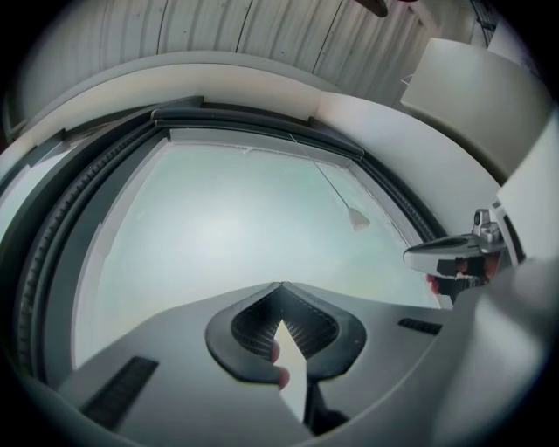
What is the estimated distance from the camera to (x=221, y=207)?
22.2 cm

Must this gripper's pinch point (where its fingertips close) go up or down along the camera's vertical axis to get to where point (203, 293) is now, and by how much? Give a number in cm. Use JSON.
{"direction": "down", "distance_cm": 3.1}

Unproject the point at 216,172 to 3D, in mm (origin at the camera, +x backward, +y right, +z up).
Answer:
(-282, -150, 117)

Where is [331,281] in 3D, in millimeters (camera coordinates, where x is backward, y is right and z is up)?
(-187, 80, -93)

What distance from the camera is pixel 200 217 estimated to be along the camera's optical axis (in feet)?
0.643

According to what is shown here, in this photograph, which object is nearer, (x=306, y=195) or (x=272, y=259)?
(x=272, y=259)

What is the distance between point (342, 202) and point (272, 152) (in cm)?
29.8

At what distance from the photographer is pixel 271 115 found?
86.1 cm

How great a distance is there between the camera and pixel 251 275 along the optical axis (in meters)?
0.164

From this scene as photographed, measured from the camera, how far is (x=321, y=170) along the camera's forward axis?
0.457 m

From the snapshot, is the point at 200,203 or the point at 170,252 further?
the point at 200,203

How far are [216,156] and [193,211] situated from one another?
0.701ft

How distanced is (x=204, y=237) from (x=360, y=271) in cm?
27.0

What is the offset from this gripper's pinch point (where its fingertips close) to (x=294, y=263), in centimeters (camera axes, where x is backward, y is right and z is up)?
(-8.3, 1.5, -0.9)

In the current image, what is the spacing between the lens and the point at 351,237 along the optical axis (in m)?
0.269

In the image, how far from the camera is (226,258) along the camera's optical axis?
0.168 meters

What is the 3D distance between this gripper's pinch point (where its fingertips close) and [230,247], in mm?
107

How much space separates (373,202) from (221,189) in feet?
1.637

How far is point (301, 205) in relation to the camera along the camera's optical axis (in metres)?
0.288

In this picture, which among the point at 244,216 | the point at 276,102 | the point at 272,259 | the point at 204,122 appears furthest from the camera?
the point at 276,102

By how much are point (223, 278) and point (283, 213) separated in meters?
0.158

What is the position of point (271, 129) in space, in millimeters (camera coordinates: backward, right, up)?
(-366, -27, 292)

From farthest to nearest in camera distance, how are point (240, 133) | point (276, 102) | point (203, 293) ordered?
point (276, 102)
point (240, 133)
point (203, 293)

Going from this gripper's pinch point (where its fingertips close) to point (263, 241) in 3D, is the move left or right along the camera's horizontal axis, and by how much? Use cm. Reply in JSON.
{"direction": "left", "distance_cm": 3.4}

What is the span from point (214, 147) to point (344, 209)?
43.1 centimetres

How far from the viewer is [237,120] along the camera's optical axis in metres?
0.325
